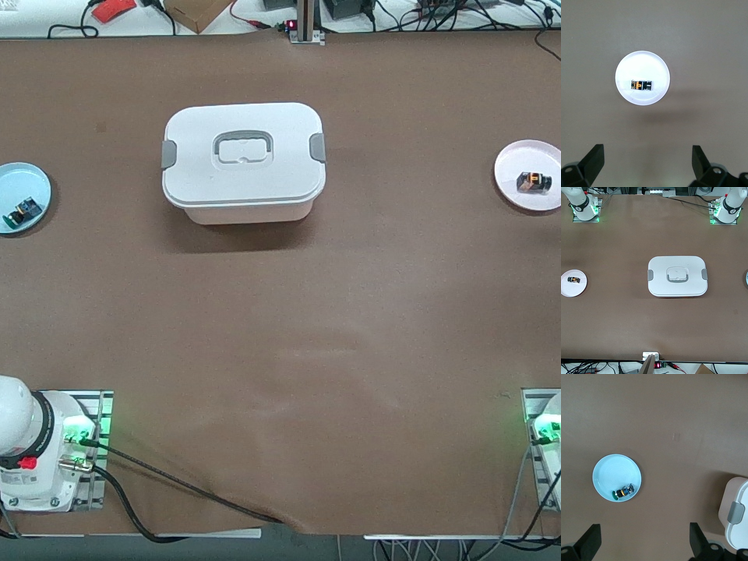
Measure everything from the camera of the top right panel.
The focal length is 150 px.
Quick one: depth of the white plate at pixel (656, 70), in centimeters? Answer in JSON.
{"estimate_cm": 52.2}
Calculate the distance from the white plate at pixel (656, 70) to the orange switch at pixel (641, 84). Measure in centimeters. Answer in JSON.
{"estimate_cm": 7.1}
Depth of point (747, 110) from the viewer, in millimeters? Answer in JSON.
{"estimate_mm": 543}
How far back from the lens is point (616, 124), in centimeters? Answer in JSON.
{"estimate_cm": 56.4}
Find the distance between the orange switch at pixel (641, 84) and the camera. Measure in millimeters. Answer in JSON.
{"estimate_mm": 515}
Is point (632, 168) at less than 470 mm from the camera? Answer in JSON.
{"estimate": false}
